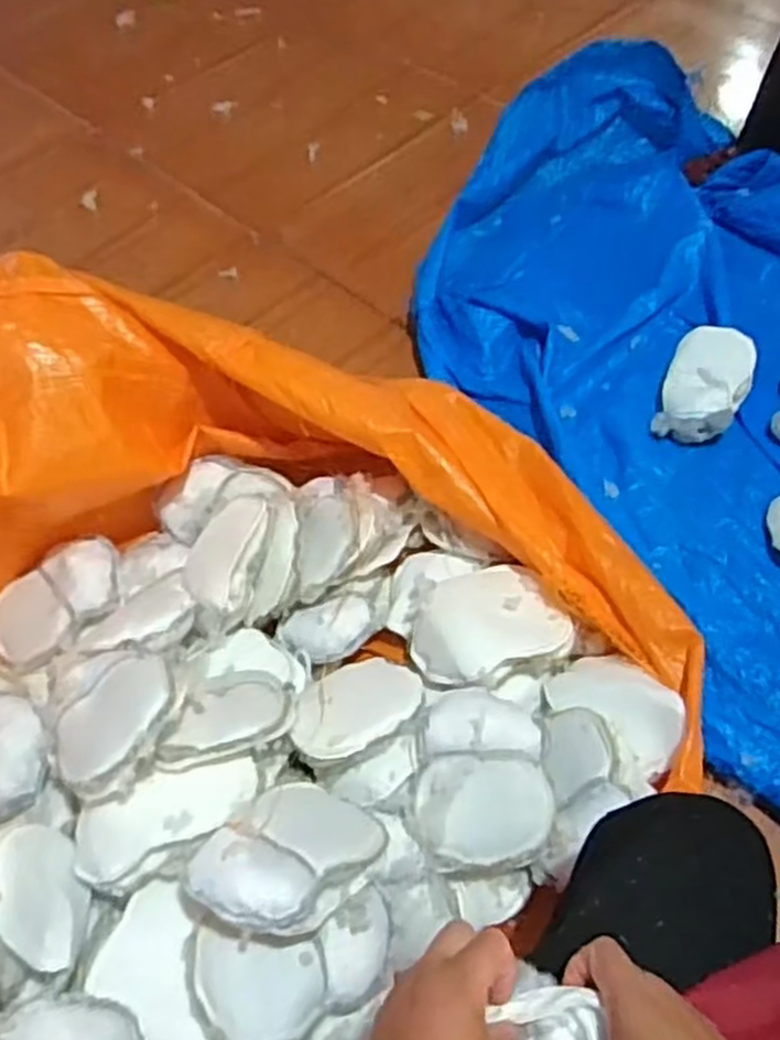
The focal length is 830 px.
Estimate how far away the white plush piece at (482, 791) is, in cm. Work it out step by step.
Opposite edges: (476, 688), (476, 871)
True size ≈ 18.6 cm
Apparent size = 871 − 688 = 183 px
Distance = focal length × true size ÷ apparent size = 830 × 18.6 ÷ 183 = 84.4 cm
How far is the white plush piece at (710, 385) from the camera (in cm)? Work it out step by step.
Opposite edges: (724, 326), (688, 444)
True size ≈ 18.1 cm
Apparent size = √((724 − 688)² + (444 − 326)²) = 123 px
Distance = focal length × true size ÷ apparent size = 830 × 18.1 ÷ 123 = 122.1 cm
